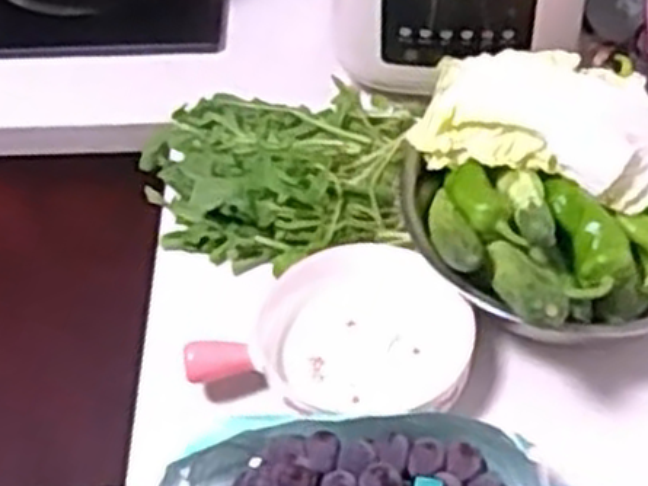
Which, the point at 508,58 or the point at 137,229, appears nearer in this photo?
the point at 508,58

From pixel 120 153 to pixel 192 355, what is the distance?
1.012 feet

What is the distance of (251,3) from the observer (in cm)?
109.0

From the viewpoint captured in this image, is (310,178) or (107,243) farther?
(107,243)

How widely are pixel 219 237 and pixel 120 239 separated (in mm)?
245

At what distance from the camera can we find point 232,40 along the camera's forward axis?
1053 mm

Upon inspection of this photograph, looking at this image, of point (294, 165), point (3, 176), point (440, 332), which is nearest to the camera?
point (440, 332)

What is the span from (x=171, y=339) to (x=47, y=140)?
261 mm

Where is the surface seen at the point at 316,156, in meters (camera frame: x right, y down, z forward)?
(-0.006, -0.072, 0.886)

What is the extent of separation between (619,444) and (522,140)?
229mm

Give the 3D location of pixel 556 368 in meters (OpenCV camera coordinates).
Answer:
(0.171, 0.092, 0.782)

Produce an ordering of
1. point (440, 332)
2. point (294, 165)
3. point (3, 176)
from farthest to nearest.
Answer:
point (3, 176)
point (294, 165)
point (440, 332)

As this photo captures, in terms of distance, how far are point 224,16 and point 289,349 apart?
42.2 centimetres

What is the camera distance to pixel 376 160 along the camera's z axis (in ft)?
2.914

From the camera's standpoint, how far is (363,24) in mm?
905

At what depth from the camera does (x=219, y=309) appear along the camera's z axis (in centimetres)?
85.0

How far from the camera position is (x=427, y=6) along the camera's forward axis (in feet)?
2.887

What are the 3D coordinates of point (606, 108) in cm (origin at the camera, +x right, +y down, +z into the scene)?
(21.3, -10.2, 80.1)

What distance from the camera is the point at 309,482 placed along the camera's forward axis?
0.627 metres

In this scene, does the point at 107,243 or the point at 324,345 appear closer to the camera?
the point at 324,345

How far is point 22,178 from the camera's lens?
1029 millimetres

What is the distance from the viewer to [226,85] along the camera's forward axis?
3.363 feet

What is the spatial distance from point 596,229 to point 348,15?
11.70 inches
